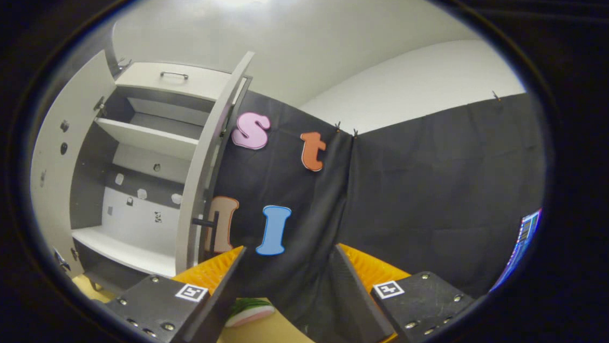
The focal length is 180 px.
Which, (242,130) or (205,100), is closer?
(205,100)

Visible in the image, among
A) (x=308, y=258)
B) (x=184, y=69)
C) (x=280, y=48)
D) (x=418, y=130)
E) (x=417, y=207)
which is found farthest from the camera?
(x=280, y=48)

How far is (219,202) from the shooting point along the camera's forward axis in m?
0.69

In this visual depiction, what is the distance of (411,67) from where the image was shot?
0.87 meters

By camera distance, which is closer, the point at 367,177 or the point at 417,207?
the point at 417,207

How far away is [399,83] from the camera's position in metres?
0.95

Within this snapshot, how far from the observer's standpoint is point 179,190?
21.51 inches

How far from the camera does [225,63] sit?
1.22m

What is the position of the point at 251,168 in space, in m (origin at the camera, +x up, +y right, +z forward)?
(0.015, -0.249, 0.783)

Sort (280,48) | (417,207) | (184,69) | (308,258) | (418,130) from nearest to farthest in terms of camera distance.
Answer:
(184,69) < (417,207) < (418,130) < (308,258) < (280,48)

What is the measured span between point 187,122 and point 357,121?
3.516ft

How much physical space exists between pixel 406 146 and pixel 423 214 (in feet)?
1.23

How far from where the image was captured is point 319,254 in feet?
2.81

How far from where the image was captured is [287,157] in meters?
0.88

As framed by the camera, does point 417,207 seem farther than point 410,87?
No

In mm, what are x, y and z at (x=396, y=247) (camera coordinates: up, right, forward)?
(-367, 408, 604)

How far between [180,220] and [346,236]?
83.9 cm

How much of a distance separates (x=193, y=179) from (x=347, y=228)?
83.8 centimetres

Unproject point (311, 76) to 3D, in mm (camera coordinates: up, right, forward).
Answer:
(1053, 90, 1460)

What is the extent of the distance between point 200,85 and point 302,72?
51.69 inches

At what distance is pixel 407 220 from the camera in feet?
2.03

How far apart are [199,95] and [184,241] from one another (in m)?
0.45

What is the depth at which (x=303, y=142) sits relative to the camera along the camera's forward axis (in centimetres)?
92.9
